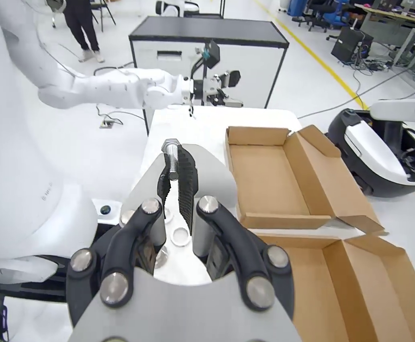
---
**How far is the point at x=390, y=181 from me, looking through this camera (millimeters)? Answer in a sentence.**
Looking through the camera, the point at x=390, y=181 is about 1279 mm away.

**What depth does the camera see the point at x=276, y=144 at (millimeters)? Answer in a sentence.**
The point at x=276, y=144 appears at a camera distance of 697 mm.

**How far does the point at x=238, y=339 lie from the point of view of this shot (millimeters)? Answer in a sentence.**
From where the picture was taken, the point at x=238, y=339 is about 51 mm away.

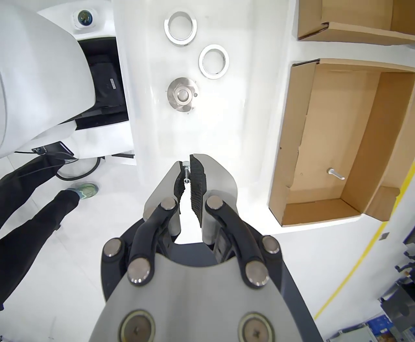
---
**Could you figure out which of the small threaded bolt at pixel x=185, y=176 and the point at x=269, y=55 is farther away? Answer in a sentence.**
Between the small threaded bolt at pixel x=185, y=176 and the point at x=269, y=55, the object deeper in the scene is the point at x=269, y=55.

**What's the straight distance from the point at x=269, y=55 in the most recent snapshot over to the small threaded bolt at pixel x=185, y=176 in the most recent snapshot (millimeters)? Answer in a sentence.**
As the crow flies, the point at x=269, y=55 in the most recent snapshot to the small threaded bolt at pixel x=185, y=176 in the most recent snapshot is 269 mm.

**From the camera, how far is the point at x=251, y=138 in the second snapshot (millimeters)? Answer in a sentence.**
Measured from the camera, the point at x=251, y=138 in the second snapshot is 318 mm away.

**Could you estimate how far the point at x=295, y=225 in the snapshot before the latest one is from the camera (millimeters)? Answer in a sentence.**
The point at x=295, y=225 in the snapshot before the latest one appears at a camera distance of 499 mm.

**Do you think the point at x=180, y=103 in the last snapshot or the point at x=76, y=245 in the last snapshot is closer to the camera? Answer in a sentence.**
Measured from the camera, the closer of the point at x=180, y=103 in the last snapshot and the point at x=76, y=245 in the last snapshot is the point at x=180, y=103 in the last snapshot.

